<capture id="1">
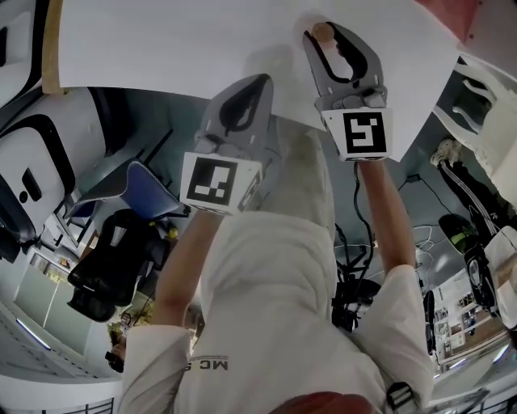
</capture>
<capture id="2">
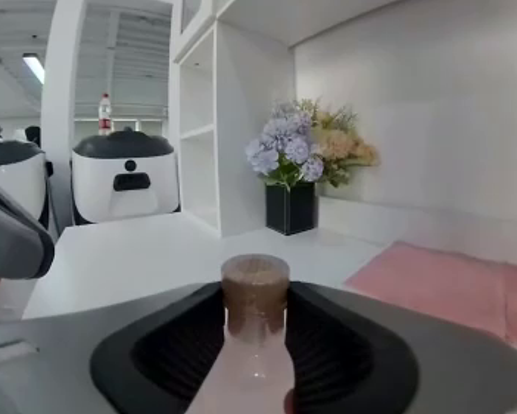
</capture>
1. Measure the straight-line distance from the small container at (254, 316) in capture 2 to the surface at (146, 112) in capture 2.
548.8 centimetres
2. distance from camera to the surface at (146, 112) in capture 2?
445.7 centimetres
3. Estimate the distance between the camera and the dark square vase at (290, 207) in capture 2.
47.8 centimetres
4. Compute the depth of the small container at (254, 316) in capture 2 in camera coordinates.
9.2 centimetres
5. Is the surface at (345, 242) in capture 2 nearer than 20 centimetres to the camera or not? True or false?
False
